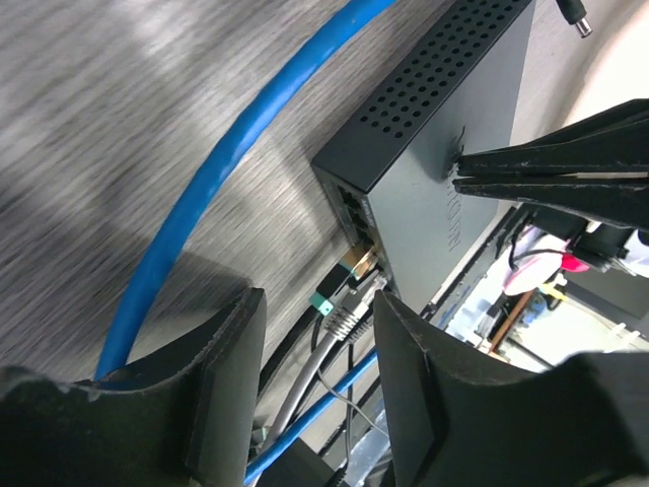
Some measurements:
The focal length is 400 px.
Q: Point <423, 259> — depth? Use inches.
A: 7.9 in
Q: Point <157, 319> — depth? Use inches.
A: 4.6 in
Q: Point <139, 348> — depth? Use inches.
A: 4.7 in
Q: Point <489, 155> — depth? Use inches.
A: 6.0 in
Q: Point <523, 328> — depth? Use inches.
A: 151.0 in
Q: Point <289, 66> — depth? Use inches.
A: 3.5 in
